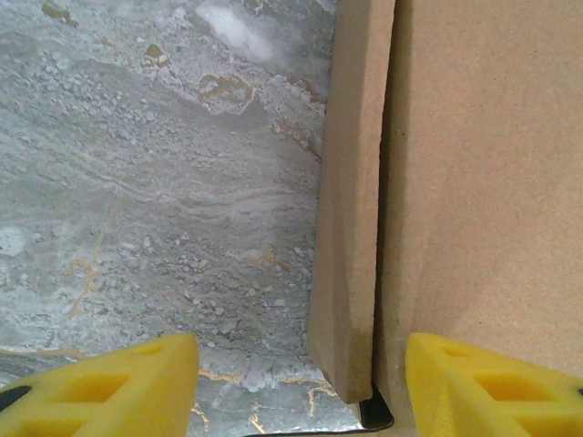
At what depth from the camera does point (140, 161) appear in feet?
0.439

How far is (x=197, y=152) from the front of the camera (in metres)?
0.139

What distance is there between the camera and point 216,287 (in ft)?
0.462

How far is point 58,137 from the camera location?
4.96 inches

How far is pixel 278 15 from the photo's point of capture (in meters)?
0.150

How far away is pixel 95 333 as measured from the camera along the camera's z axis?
0.128m

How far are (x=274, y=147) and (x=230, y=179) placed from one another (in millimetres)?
23

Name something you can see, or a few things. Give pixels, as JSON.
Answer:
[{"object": "big flat panel", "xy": [483, 182]}]

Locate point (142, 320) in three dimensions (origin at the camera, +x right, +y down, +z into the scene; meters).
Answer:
(-0.057, 0.038, 0.133)

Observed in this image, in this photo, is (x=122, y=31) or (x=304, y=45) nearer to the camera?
(x=122, y=31)

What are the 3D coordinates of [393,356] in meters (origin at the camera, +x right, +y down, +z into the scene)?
(0.029, 0.041, 0.106)

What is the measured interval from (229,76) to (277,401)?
0.439 ft

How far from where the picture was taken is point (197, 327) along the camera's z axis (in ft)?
0.454

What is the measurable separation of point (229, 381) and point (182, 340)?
6.6 cm

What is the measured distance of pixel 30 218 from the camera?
12.3 cm

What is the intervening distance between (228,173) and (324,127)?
45mm
